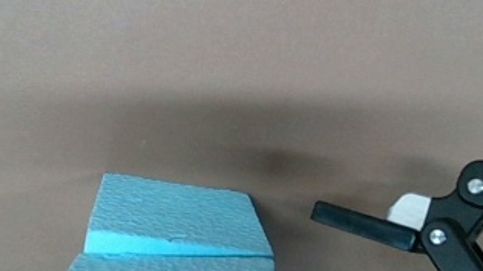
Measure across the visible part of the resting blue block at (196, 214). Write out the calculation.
Actual span ≈ 5.8 cm
Opposite edges: (93, 213), (255, 216)
Span in pixels = √((255 − 93)² + (216 − 213)²) = 162 px
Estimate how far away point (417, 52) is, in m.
0.236
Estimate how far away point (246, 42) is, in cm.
22.8
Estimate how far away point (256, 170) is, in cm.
24.3
